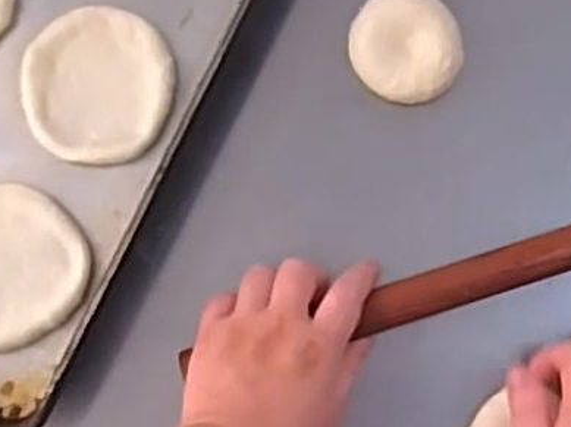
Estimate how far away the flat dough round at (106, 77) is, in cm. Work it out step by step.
Edges: (98, 6), (98, 167)
Actual size ≈ 10.2 cm
Size in pixels = 167 - 6 = 161 px
Focal length ≈ 910 px
Depth = focal length * actual size / size in pixels = 910 * 10.2 / 161 = 57.7 cm
